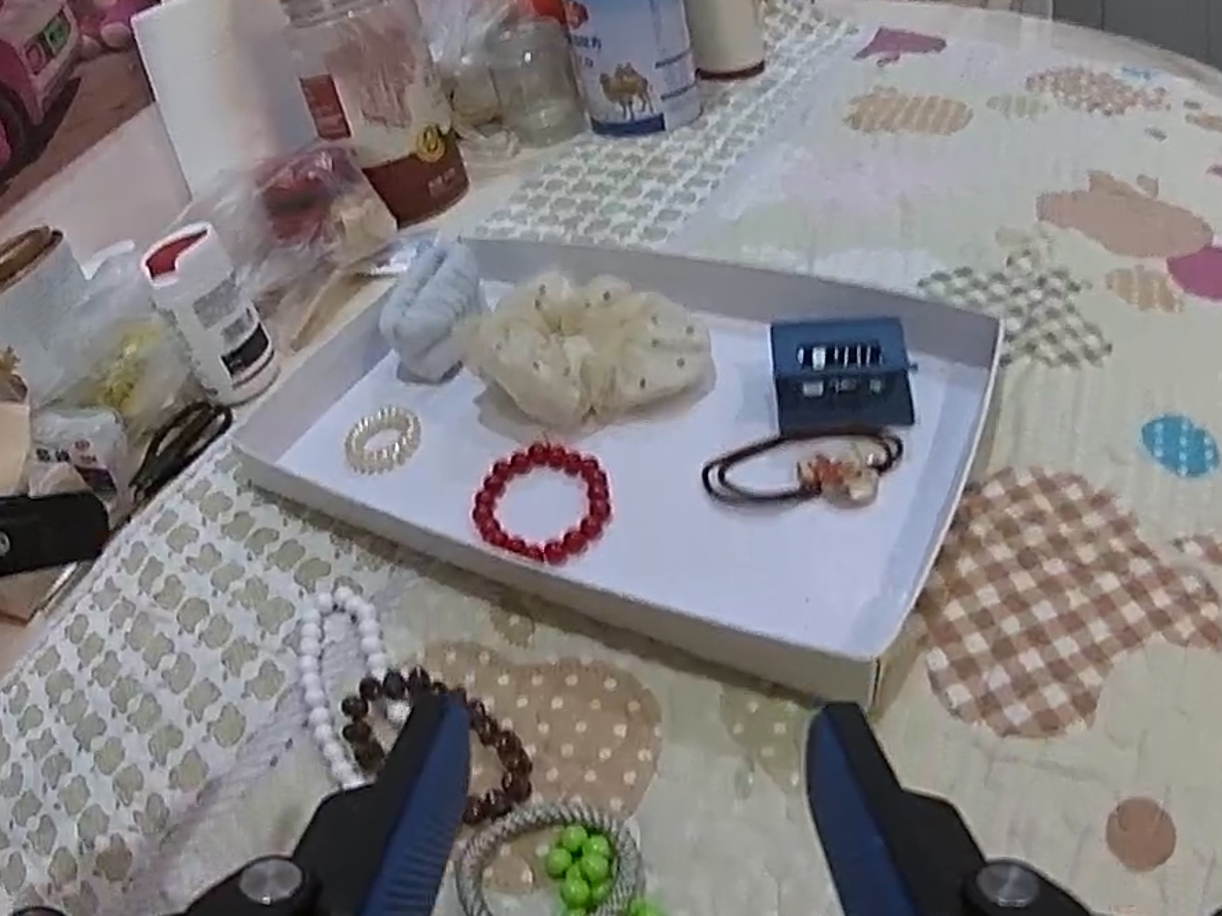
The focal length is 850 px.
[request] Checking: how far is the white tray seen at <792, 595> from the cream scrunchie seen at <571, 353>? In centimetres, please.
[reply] 15.8 cm
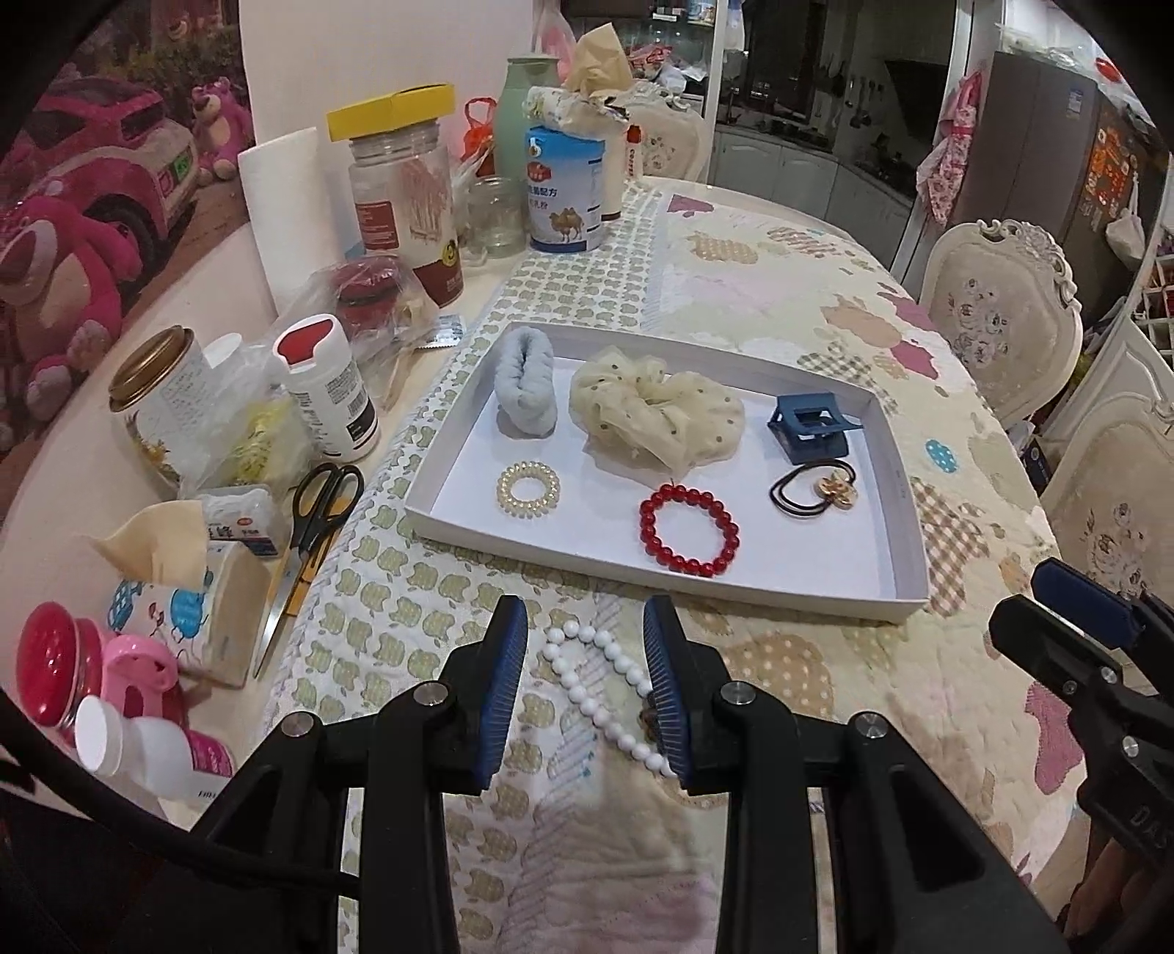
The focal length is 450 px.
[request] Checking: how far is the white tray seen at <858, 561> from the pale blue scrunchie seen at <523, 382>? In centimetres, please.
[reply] 26.7 cm
